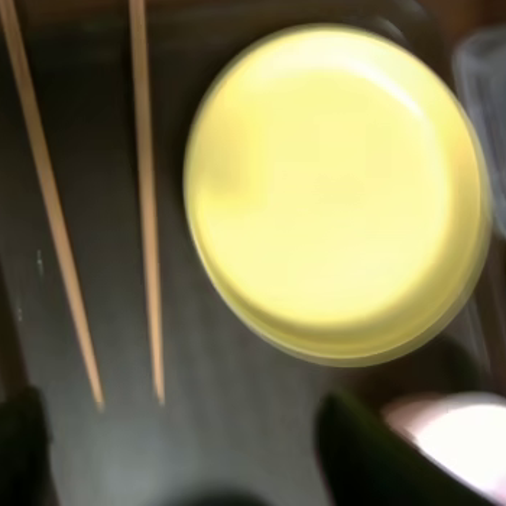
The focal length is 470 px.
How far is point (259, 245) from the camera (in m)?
0.269
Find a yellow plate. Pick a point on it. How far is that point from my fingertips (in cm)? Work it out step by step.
Where the fingertips would meet: at (179, 413), depth: about 9.5 cm
Yellow plate: at (336, 195), depth: about 28.1 cm
Ahead = object depth - fingertip depth = 28.1 - 9.5 = 18.6 cm
Right of the fingertips: about 9.2 cm
Down from the fingertips: about -6.4 cm
Total distance = sqrt(ahead^2 + right^2 + down^2) = sqrt(18.6^2 + 9.2^2 + (-6.4)^2) = 21.7 cm
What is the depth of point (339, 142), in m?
0.282
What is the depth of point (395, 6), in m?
0.295
